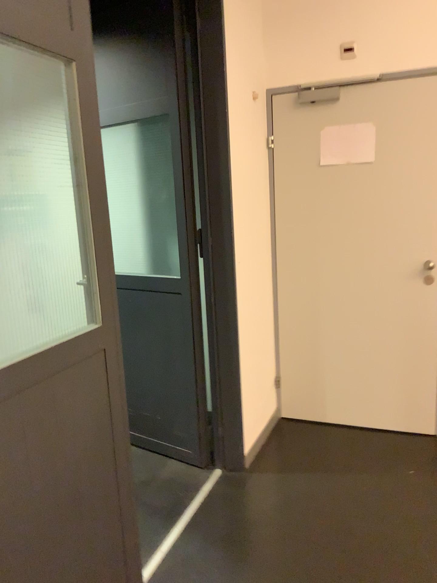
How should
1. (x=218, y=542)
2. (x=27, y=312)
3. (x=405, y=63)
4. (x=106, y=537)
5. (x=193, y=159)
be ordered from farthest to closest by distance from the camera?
1. (x=405, y=63)
2. (x=193, y=159)
3. (x=218, y=542)
4. (x=106, y=537)
5. (x=27, y=312)

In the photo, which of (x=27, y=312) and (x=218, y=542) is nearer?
(x=27, y=312)

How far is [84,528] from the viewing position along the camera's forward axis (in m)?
1.52

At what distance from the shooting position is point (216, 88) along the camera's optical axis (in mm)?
2275

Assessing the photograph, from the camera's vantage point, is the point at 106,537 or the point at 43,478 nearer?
the point at 43,478

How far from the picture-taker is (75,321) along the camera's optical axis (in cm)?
149

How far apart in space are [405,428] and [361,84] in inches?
78.5

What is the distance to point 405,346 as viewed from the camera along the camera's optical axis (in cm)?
282

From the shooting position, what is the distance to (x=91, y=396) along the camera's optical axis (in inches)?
61.5

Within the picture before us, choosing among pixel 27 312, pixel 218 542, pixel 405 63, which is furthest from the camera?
pixel 405 63

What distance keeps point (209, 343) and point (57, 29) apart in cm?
157

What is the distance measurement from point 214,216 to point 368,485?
1520 millimetres

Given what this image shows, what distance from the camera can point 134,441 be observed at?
2822mm

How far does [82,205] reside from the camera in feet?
4.95

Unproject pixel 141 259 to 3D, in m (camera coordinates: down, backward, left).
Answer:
(-0.16, -2.65, 0.43)

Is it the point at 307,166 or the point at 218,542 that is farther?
the point at 307,166

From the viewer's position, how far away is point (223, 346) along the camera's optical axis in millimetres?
2486

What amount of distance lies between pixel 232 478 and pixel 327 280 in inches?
49.4

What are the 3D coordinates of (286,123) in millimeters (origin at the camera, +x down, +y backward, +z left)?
(-971, -2834, -392)

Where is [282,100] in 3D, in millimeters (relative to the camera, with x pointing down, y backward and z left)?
(-1094, -2811, -363)

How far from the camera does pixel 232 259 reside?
243cm

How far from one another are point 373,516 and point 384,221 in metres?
1.53

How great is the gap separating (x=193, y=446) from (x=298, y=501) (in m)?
0.64
